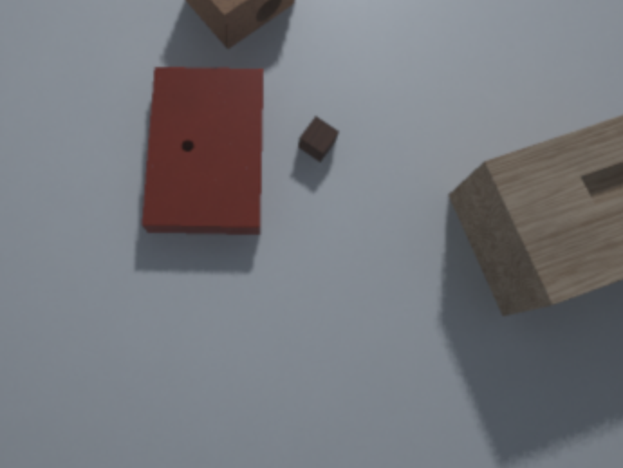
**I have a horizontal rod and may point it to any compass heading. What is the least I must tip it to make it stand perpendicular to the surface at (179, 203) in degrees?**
90

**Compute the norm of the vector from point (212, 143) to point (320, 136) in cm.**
7.8

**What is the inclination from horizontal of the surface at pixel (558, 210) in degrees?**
0

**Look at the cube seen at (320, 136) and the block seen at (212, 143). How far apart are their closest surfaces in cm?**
2.6

